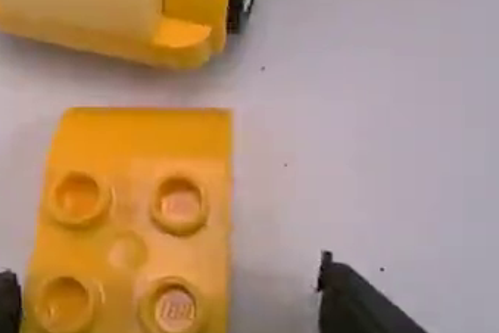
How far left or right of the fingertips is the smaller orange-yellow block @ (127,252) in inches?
Left by 0.3 inches.
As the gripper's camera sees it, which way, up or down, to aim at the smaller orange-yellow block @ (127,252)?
Up.
